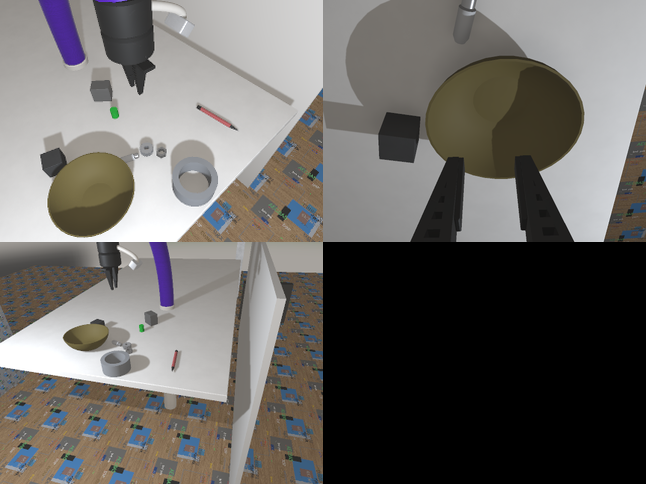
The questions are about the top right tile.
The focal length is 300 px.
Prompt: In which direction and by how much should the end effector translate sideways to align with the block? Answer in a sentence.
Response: Taken left-right from the claw, the block is located 113 millimeters left.

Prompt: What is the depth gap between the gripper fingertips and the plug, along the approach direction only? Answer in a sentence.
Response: In the pointing direction, the distance still to close between the jaws and the plug is 240 millimeters.

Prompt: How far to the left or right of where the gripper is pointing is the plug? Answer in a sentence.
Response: Seen from the wrist camera, the plug is offset from the fingertips by 22 millimeters left.

